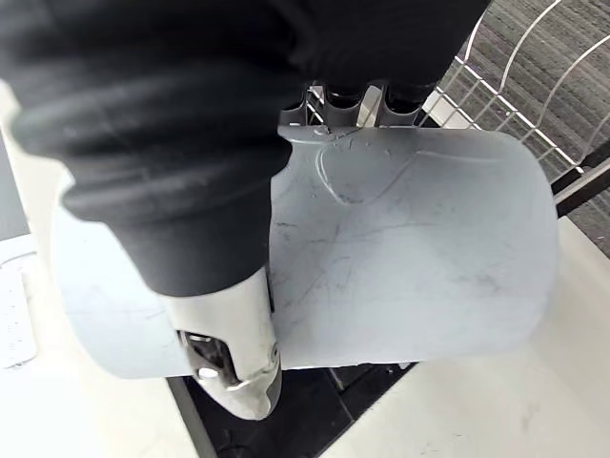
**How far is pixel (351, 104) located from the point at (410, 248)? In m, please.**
0.069

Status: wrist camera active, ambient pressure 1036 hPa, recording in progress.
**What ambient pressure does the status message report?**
The reported ambient pressure is 1036 hPa.

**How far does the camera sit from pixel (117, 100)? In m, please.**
0.040

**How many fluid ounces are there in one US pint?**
16 US fluid ounces.

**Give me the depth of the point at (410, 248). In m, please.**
0.081

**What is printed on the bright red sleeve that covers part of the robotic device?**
The sleeve is black rather than red, and no print is visible on it.

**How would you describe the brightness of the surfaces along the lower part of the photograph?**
The pale surfaces there are very bright, and parts of them appear washed out.

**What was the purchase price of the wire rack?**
The photo cannot show that.

